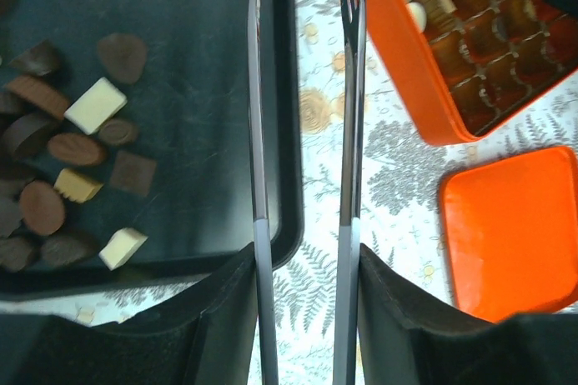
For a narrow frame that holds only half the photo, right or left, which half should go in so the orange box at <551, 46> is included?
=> right
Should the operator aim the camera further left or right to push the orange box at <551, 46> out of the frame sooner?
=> left
